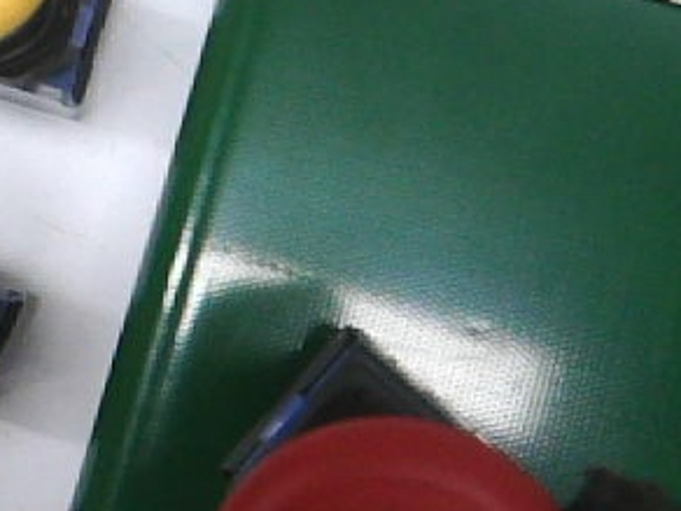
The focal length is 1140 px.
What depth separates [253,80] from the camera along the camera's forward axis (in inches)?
7.42

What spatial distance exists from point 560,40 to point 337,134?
0.040 metres

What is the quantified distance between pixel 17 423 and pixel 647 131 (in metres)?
0.146

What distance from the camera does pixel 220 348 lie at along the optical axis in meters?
0.185

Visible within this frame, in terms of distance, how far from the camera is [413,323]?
0.188 meters

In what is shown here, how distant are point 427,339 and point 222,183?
4.2 cm

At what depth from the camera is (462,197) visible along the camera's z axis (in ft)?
0.623

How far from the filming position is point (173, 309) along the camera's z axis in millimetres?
185

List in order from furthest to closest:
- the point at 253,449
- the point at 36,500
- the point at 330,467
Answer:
the point at 36,500 → the point at 253,449 → the point at 330,467

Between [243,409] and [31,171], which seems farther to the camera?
[31,171]

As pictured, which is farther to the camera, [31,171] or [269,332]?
[31,171]

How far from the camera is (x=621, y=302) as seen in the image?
191mm

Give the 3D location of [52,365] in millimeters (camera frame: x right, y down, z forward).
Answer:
(-64, 24, 251)

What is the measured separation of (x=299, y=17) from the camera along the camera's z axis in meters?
0.189

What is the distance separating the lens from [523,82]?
19.2 centimetres

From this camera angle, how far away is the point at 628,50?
0.634ft

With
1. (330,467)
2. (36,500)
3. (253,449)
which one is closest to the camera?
(330,467)

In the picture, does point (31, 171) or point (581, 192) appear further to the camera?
point (31, 171)

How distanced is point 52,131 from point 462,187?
108mm

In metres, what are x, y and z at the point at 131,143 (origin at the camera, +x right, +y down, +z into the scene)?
(-0.047, -0.025, 0.255)

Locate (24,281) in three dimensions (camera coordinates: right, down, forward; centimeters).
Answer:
(-7.0, 0.6, 25.1)

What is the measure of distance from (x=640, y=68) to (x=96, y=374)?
5.18 inches

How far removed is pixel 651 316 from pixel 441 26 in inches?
2.31
